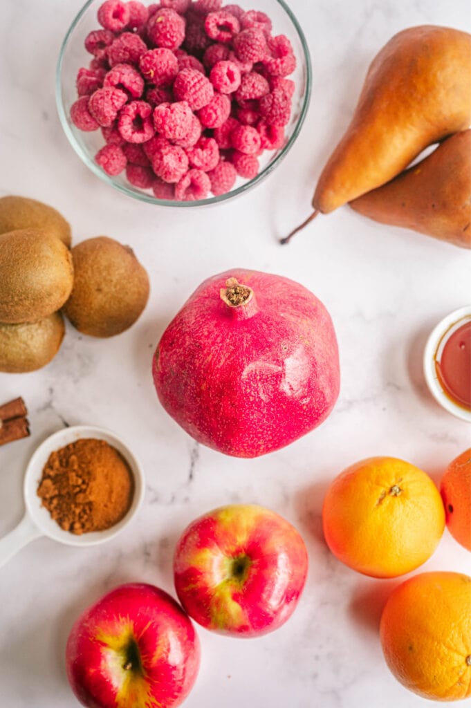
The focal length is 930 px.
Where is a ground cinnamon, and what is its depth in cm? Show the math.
Pixel: (86, 487)
Endpoints: (64, 529), (108, 443)
Size in the image = sqrt((108 - 64)**2 + (529 - 443)**2) = 97 px
True size ~ 5.6 cm
Depth = focal length * true size / size in the image = 930 * 5.6 / 97 = 53.7 cm
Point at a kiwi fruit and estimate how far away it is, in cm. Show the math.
Pixel: (106, 287)
Endpoints: (104, 336), (108, 237)
Size in the image = sqrt((108 - 104)**2 + (336 - 237)**2) = 99 px
True size ~ 5.7 cm
Depth = focal length * true size / size in the image = 930 * 5.7 / 99 = 53.5 cm
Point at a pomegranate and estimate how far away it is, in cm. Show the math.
Pixel: (248, 364)
Endpoints: (179, 423), (319, 301)
Size in the image = sqrt((319 - 179)**2 + (423 - 301)**2) = 186 px
True size ~ 9.9 cm
Depth = focal length * true size / size in the image = 930 * 9.9 / 186 = 49.5 cm
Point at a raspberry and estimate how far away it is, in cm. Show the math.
Pixel: (166, 29)
Endpoints: (159, 10), (173, 48)
Size in the image = sqrt((173 - 159)**2 + (48 - 10)**2) = 40 px
True size ~ 2.1 cm
Depth = focal length * true size / size in the image = 930 * 2.1 / 40 = 48.8 cm
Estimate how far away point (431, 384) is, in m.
0.55
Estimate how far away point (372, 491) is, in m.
0.51
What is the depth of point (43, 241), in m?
0.49
